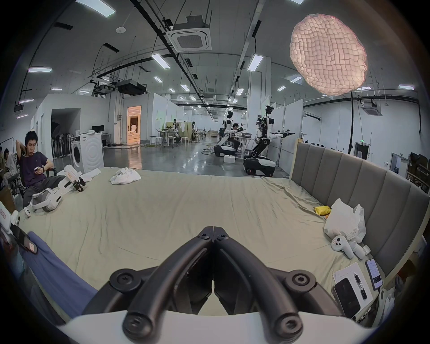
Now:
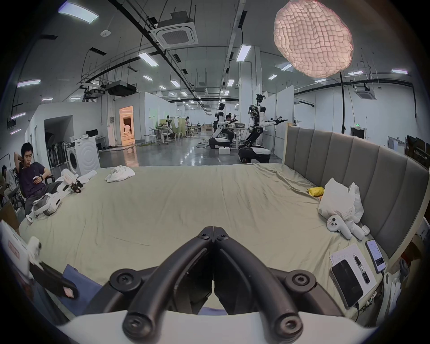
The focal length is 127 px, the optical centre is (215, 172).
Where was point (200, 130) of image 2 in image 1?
[205, 136]
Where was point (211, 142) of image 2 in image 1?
[216, 149]
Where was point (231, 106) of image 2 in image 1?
[238, 114]
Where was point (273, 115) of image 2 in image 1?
[280, 127]
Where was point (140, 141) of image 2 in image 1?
[145, 142]
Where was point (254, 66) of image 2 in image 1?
[264, 77]
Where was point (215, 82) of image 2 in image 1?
[224, 89]
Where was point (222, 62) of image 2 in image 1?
[233, 70]
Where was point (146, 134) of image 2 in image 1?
[152, 136]
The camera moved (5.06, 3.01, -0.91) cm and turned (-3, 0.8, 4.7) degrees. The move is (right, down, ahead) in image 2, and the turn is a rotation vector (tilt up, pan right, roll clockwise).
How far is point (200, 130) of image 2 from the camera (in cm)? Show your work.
Same point in image 1: (205, 136)
Lens distortion: small
Corrected for the turn = (205, 136) rotated by (3, -0.8, -4.7) degrees = (200, 130)
Disparity in x = 200 - 200 = 0 px, too small to triangulate
Estimated depth ≈ 660.2 cm
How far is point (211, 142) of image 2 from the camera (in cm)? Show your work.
Same point in image 1: (216, 149)
Lens distortion: small
Corrected for the turn = (216, 149) rotated by (3, -0.8, -4.7) degrees = (212, 142)
Disparity in x = 212 - 211 = 1 px, too small to triangulate
Estimated depth ≈ 407.8 cm
